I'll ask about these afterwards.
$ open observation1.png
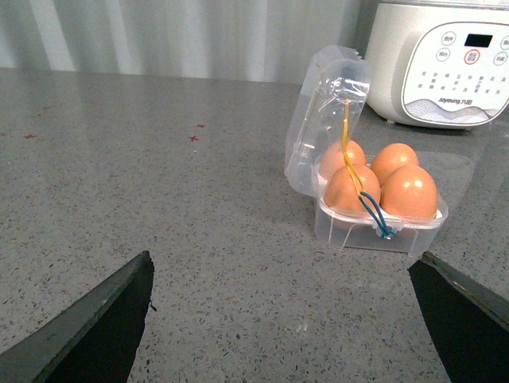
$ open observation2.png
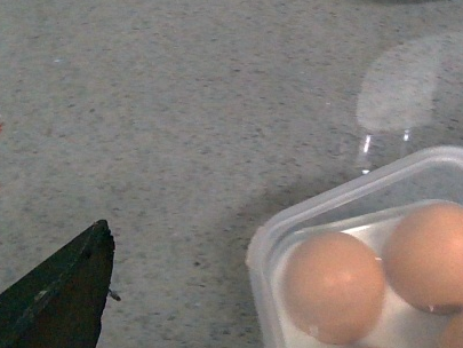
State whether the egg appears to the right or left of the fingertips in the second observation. Right
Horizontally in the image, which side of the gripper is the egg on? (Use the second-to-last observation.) Right
